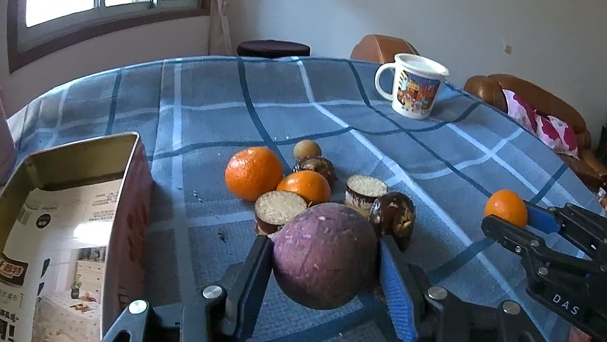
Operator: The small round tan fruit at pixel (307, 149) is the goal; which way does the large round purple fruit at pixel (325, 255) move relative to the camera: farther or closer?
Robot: farther
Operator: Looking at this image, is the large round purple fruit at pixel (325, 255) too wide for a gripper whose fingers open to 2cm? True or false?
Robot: true
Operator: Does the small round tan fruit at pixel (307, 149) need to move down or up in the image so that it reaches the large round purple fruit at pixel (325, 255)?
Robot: down
